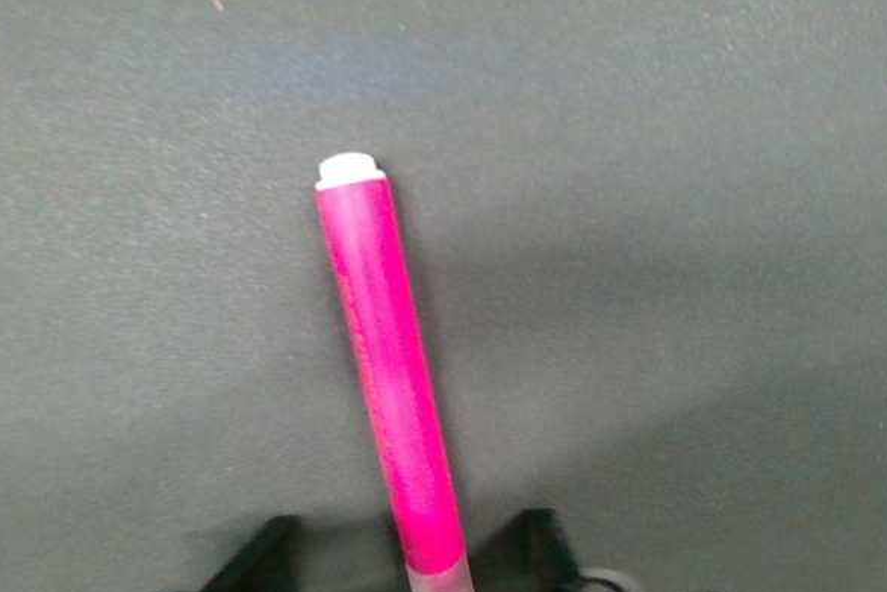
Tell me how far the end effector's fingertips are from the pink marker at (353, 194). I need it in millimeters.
102 millimeters.
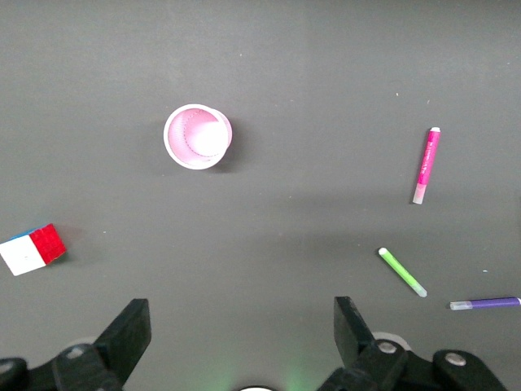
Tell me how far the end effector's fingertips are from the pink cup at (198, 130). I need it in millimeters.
417 millimeters.
